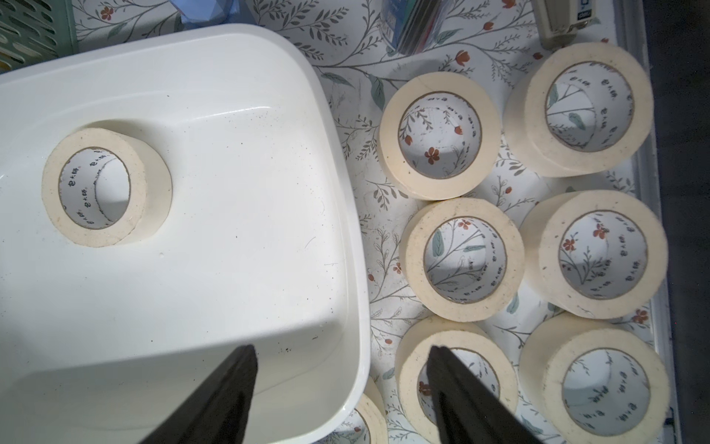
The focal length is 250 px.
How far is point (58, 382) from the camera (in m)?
0.303
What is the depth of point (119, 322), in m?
0.299
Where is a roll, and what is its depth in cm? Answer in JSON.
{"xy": [440, 127], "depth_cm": 28.2}
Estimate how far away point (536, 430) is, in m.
0.280
